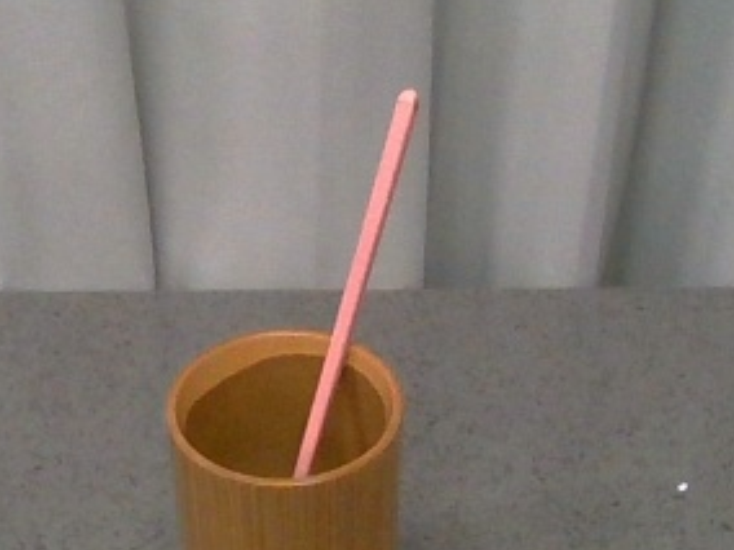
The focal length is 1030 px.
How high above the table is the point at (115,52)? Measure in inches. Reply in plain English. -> Relative to the table, the height of the point at (115,52) is 6.1 in.
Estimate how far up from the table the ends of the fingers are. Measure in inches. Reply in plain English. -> The fingertips are 11.1 in off the table.
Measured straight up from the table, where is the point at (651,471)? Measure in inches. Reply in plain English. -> The point at (651,471) is 0.0 in above the table.
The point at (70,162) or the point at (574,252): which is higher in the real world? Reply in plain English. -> The one that's higher is the point at (70,162).
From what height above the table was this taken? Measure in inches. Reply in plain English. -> The camera is 13.9 in above the table.
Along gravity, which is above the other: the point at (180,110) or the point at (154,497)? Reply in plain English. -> The one that's higher is the point at (180,110).
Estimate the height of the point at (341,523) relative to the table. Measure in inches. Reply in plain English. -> Relative to the table, the height of the point at (341,523) is 4.1 in.
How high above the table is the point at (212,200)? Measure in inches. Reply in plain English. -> Relative to the table, the height of the point at (212,200) is 2.2 in.
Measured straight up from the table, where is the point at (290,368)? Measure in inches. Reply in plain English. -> Relative to the table, the height of the point at (290,368) is 4.6 in.
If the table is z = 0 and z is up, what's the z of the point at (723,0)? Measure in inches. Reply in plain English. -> Measured up from the table, the point at (723,0) is at 6.7 in.
